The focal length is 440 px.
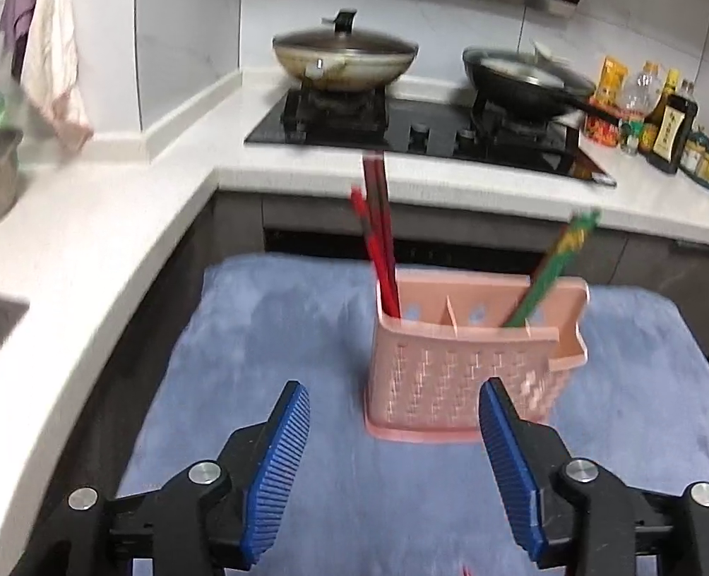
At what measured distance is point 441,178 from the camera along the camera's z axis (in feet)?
2.314

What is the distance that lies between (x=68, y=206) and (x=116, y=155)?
159 mm

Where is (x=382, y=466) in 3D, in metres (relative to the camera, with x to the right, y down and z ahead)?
(0.023, 0.159, 0.363)

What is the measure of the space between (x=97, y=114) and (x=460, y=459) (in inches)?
30.50

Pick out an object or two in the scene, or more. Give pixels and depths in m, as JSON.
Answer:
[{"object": "pink slotted utensil holder", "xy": [462, 375], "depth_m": 0.328}, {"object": "blue mat", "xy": [285, 325], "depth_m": 0.490}]

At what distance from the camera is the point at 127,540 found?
6.6 cm

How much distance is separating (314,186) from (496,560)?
596mm

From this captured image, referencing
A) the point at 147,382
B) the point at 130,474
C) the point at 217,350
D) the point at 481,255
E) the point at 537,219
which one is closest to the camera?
the point at 130,474

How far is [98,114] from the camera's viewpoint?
0.636 m

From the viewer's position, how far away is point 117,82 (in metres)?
0.601

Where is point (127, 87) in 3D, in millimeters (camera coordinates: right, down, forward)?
(-393, -333, 610)

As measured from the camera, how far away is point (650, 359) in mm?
467

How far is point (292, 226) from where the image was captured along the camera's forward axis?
0.767m

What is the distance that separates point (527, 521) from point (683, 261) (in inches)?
38.89

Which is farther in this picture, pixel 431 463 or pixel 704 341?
pixel 704 341

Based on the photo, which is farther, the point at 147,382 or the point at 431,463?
the point at 147,382

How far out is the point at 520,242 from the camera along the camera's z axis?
762 millimetres

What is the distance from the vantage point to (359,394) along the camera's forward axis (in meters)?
0.424
